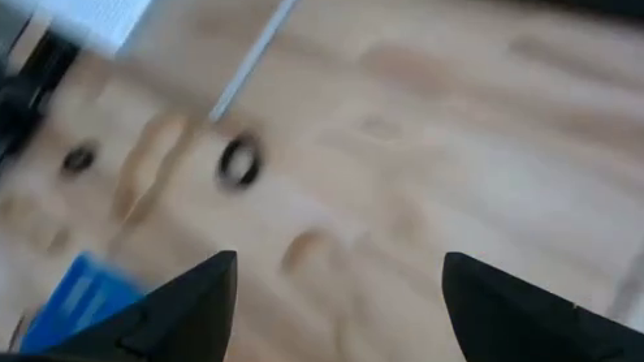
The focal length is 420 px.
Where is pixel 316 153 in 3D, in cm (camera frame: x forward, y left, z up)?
(39.6, 0.5, 2.6)

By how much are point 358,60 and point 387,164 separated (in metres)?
0.113

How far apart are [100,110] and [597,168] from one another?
1.800 feet

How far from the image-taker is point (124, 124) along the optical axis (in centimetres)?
51.7

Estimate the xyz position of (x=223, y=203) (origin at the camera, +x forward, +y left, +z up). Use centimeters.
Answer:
(41.9, 9.9, -2.3)

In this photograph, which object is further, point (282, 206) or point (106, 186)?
point (106, 186)

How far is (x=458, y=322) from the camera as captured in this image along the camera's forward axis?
0.097 m

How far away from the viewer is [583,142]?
312 millimetres

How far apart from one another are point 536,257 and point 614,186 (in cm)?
7.0

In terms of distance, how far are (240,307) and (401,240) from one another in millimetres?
157

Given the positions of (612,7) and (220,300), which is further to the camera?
(612,7)

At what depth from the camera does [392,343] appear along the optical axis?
31.6 centimetres

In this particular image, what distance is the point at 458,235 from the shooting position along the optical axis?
1.061 feet

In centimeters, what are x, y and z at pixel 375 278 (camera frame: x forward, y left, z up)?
(33.7, -4.2, -7.8)

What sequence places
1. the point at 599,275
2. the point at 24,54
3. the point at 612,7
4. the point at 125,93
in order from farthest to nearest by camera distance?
the point at 24,54
the point at 125,93
the point at 612,7
the point at 599,275

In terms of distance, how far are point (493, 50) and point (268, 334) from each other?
30.5 centimetres

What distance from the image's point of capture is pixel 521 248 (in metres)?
0.305

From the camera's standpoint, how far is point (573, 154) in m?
0.312

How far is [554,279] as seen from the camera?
290mm

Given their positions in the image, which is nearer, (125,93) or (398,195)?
(398,195)

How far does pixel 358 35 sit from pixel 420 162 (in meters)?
0.150

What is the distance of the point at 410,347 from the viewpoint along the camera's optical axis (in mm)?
310

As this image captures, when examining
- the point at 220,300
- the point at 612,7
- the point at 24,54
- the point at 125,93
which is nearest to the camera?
the point at 220,300
